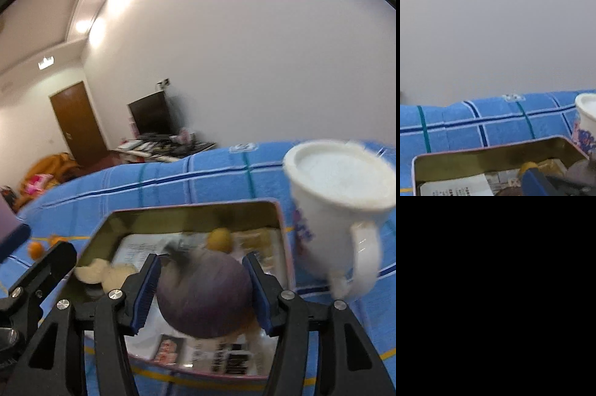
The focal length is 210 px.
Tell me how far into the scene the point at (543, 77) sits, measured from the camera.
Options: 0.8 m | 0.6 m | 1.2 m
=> 1.2 m
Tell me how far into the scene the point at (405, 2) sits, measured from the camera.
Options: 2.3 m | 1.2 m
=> 1.2 m
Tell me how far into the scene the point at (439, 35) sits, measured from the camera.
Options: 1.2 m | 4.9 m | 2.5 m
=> 1.2 m
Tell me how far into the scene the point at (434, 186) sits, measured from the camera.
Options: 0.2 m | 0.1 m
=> 0.2 m
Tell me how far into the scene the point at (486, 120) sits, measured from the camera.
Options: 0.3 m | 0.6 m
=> 0.3 m
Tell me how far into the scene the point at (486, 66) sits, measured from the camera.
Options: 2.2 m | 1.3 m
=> 1.3 m
